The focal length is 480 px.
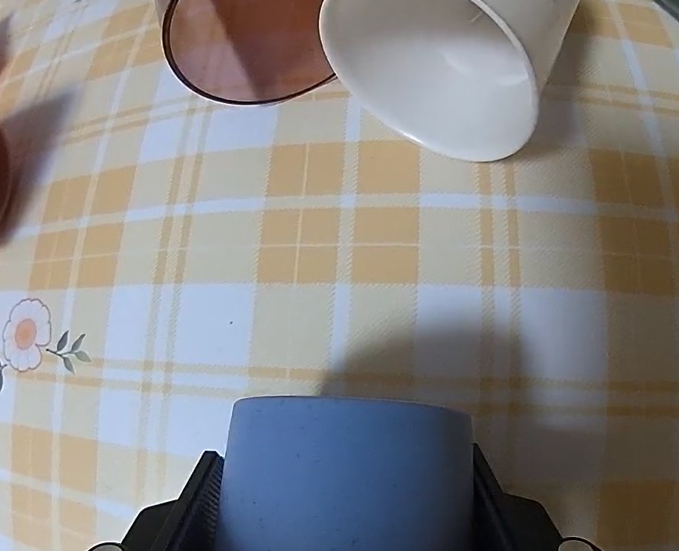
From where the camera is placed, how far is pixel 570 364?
0.403 ft

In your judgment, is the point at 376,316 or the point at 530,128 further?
the point at 376,316

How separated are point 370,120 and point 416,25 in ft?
0.120

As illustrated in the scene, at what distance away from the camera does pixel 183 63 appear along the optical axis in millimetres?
135

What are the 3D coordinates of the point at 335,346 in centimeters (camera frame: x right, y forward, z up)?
(-0.1, 13.7, -2.0)

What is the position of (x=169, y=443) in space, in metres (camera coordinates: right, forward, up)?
(-0.054, 0.139, -0.052)

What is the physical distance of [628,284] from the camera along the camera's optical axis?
0.125m

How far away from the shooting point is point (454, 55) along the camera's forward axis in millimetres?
151

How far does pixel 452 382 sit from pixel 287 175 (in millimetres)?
84

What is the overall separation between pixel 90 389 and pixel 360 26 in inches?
5.78

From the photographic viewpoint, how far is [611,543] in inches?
4.13

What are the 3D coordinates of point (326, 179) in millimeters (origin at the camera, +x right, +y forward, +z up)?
(-4, 154, 31)

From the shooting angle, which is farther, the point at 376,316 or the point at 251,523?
the point at 376,316

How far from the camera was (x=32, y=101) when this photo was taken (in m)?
0.207

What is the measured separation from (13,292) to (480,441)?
0.618ft

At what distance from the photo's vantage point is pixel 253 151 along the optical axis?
0.163m

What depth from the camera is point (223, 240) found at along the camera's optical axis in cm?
15.5

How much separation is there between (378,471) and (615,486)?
83 mm

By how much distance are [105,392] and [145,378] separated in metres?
0.018

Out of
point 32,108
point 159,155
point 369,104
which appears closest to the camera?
point 369,104

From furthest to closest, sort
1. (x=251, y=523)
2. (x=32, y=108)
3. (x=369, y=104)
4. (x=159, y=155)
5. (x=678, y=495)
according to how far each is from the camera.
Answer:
1. (x=32, y=108)
2. (x=159, y=155)
3. (x=369, y=104)
4. (x=678, y=495)
5. (x=251, y=523)

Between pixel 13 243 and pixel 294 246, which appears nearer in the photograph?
pixel 294 246

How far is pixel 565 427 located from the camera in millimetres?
118
